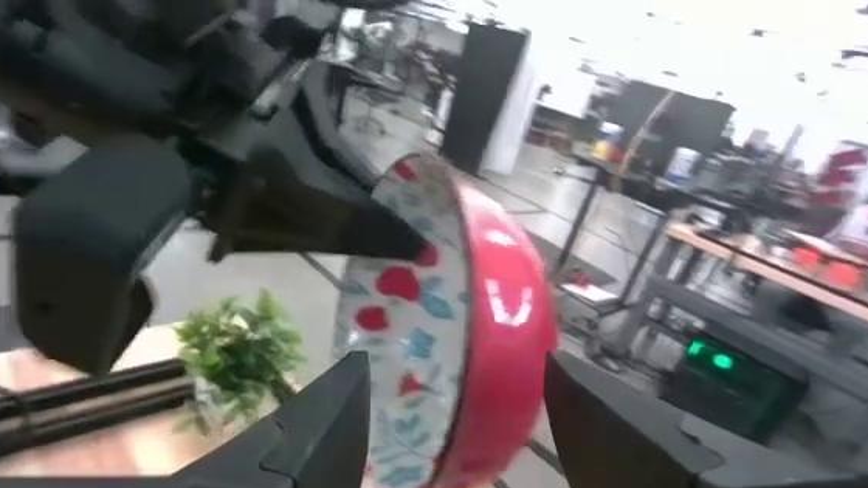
Query: What's the approach-axis offset to the glossy floral bowl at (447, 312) from the fingertips in cm? Tell me briefly.
Result: Roughly 10.1 centimeters ahead of the tips.
